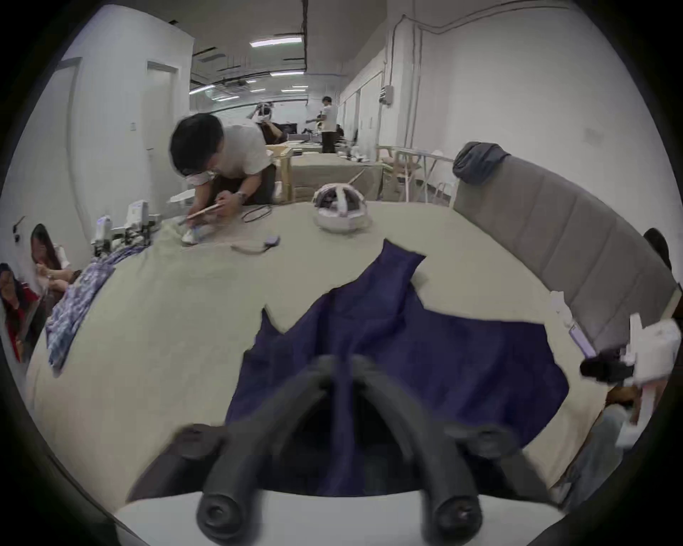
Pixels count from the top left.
The distance from the camera to point [508, 209] is 24.2 inches.
Relative to the camera, point [194, 358] sits at a depth of 10.9 inches.
Point [319, 187] lies at roughly 71.7 inches from the camera.
distance from point [409, 152] to point [454, 300] is roughly 54.3 inches
Ranking point [357, 233] and point [281, 299] by depth, the farther comes out as point [357, 233].
